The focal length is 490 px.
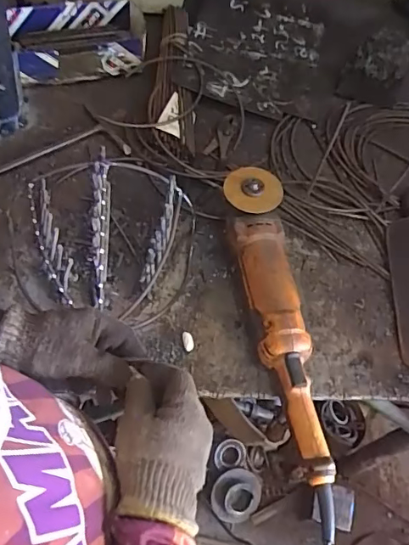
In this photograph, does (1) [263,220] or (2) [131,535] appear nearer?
(2) [131,535]

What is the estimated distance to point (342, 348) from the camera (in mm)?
623

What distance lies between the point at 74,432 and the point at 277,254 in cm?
31.9

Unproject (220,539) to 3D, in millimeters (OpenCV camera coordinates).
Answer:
(37, 671, 1260)

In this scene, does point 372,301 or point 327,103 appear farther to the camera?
point 327,103

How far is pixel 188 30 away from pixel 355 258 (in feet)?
1.66

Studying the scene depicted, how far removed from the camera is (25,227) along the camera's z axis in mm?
628

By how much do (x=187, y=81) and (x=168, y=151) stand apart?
0.14m

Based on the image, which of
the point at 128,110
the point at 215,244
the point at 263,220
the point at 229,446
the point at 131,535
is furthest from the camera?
the point at 229,446

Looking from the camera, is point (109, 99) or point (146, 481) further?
point (109, 99)

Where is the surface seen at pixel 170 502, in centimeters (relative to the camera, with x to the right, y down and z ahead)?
(-2.8, 18.2, 39.1)

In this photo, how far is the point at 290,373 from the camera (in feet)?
1.78

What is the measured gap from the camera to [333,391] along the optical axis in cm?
59.3

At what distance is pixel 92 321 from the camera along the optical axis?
484 millimetres

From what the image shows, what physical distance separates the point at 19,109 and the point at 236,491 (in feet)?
3.39

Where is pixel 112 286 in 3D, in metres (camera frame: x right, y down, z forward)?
(-0.119, 0.017, 0.618)

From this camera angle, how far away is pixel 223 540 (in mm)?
1262

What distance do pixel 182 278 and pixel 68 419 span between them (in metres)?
0.27

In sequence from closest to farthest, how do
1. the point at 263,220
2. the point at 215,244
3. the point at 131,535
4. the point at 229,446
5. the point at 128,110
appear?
the point at 131,535 → the point at 263,220 → the point at 215,244 → the point at 128,110 → the point at 229,446

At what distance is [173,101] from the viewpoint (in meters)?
0.77

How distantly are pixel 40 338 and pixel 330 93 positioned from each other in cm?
67.6

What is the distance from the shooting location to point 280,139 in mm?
805

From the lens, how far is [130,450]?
0.42 meters
